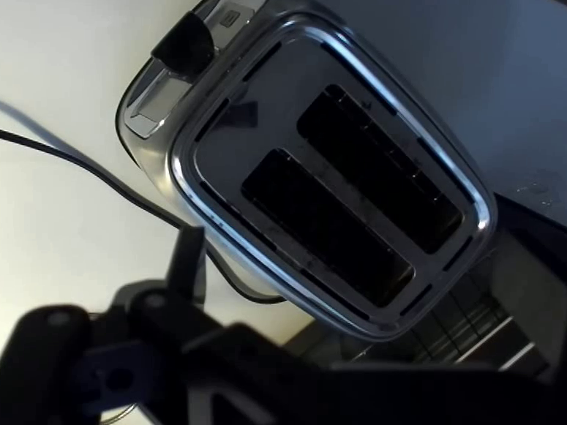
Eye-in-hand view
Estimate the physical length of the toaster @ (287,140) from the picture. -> 25.5 centimeters
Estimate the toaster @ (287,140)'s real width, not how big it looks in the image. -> 14.9 centimeters
